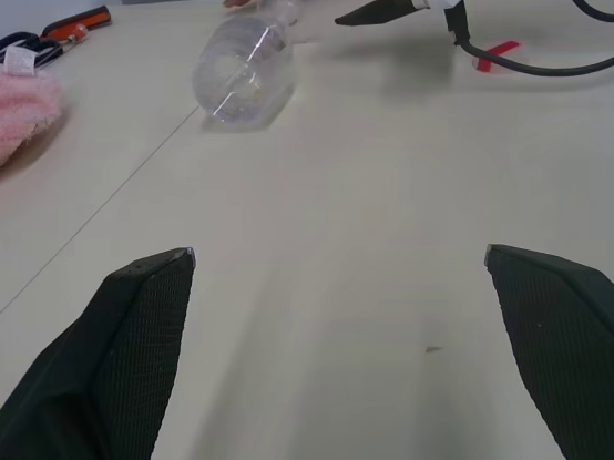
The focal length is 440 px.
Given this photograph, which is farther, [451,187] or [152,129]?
[152,129]

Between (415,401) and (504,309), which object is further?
(415,401)

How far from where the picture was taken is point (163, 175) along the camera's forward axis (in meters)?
0.314

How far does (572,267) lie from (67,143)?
0.398 metres

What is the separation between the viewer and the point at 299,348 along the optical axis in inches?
7.58

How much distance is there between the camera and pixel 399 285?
20.8 centimetres

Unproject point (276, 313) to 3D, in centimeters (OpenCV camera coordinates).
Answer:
(-1.4, 3.9, 20.9)

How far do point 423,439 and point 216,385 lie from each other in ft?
0.279

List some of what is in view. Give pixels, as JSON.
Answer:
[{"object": "glass", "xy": [245, 61]}]

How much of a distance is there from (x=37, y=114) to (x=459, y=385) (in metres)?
0.383

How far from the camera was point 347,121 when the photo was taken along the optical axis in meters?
0.325

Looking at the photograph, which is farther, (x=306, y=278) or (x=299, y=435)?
(x=306, y=278)

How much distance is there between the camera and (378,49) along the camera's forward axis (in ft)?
1.339

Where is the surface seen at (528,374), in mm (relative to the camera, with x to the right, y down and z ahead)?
(44, 28, 86)

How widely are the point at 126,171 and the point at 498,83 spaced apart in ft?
0.934

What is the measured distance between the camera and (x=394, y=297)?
0.204 metres

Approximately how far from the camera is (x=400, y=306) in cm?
19.9

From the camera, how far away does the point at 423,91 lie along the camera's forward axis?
0.337 metres
